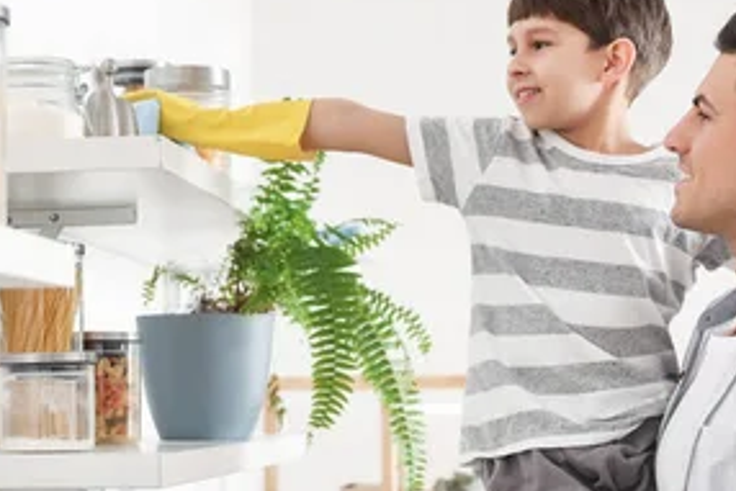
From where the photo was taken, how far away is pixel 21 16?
1.71m

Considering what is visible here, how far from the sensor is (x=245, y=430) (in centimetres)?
171

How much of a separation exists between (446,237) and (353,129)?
2.30 meters

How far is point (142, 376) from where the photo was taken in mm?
1720

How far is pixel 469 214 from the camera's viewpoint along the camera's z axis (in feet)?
5.88

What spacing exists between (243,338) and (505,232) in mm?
296

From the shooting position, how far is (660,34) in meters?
1.88

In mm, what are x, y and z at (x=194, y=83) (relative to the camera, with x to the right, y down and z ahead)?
(-171, -159, 1668)

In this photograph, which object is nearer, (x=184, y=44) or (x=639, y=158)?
(x=639, y=158)

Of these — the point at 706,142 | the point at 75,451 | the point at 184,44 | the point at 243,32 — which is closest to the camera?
the point at 75,451

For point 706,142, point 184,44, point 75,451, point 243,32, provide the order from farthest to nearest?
1. point 243,32
2. point 184,44
3. point 706,142
4. point 75,451

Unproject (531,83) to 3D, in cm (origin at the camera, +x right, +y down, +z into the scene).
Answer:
(17, -17, 178)

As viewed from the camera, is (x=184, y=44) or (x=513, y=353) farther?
(x=184, y=44)

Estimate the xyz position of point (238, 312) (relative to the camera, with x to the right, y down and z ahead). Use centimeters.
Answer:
(-13, 7, 171)

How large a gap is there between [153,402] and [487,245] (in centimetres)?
39

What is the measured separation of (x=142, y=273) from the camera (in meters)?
2.30

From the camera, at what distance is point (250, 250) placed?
1.75 metres

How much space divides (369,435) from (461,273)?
0.43 metres

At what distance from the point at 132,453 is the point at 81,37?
78 cm

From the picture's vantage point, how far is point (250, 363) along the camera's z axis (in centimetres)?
171

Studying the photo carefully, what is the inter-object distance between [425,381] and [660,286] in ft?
5.58

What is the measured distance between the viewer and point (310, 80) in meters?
4.02
